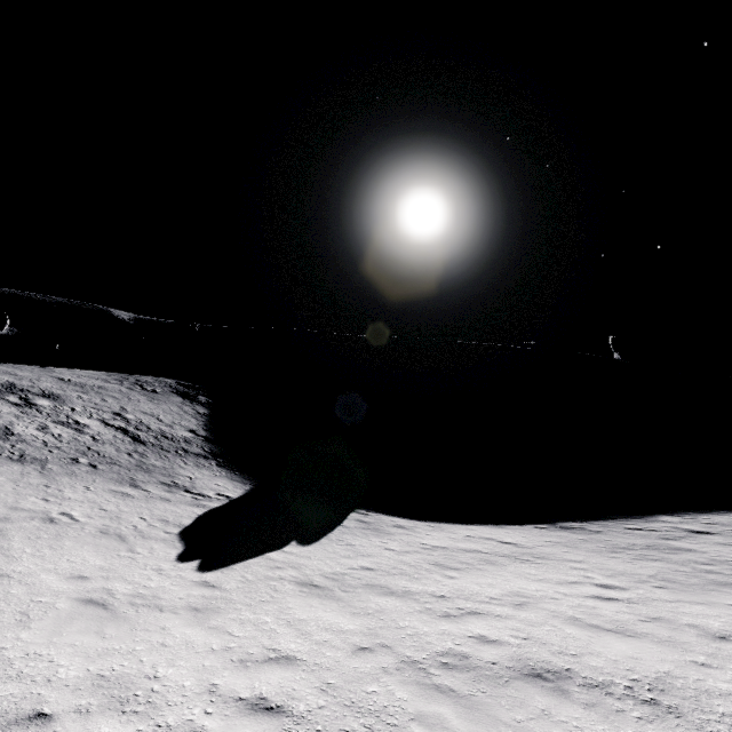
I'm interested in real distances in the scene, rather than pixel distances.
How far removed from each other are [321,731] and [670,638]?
22.7 ft

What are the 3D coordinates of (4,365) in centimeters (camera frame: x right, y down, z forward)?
(-2949, -5, 2981)

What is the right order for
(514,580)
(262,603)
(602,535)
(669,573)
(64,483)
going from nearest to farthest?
(262,603)
(514,580)
(669,573)
(64,483)
(602,535)

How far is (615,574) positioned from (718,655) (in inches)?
171

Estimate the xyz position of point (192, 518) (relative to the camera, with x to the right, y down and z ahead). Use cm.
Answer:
(-581, 512, 1227)

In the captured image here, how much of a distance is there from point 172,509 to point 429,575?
899 cm

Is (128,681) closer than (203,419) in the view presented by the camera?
Yes

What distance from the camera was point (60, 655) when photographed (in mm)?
4980

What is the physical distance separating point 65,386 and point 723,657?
115 ft

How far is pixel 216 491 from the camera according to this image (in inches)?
635

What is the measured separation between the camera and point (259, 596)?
7.71 meters

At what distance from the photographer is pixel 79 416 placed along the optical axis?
21.3m

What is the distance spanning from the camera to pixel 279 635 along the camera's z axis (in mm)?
6230

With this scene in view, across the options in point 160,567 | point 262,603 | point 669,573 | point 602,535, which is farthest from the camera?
point 602,535

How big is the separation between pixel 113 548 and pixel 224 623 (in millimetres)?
4590

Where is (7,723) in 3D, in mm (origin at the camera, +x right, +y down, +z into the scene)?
(-3681, 3670, 3758)

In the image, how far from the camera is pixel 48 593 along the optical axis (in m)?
6.54

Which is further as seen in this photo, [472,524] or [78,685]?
[472,524]

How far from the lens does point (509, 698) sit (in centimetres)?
505

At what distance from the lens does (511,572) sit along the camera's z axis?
10.5 m

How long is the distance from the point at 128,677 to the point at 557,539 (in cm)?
1415

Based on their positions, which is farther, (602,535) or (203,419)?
(203,419)

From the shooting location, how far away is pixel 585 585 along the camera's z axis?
9664mm
